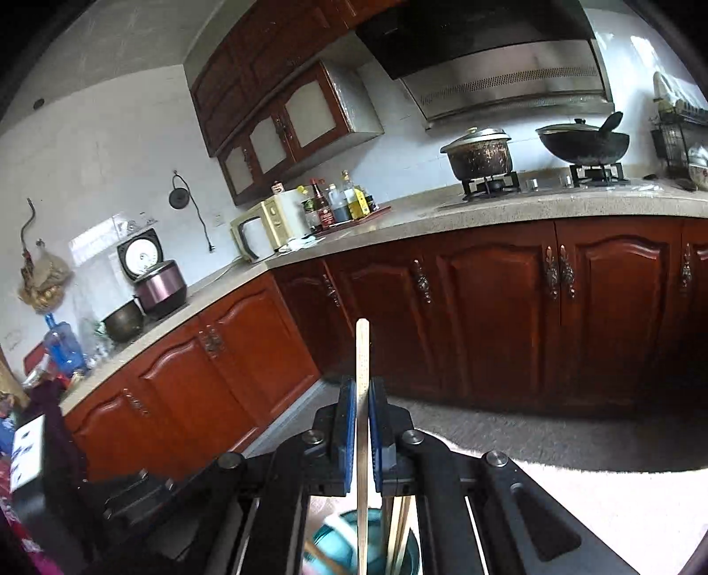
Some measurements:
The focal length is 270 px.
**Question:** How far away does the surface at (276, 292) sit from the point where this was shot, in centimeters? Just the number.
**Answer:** 132.4

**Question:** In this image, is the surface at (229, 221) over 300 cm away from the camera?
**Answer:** No.

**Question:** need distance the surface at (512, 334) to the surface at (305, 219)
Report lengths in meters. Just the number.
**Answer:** 1.192

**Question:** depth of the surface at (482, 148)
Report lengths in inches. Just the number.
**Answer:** 25.9

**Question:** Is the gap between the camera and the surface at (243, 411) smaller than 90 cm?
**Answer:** No.

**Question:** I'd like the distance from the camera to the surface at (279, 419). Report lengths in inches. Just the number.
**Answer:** 52.7

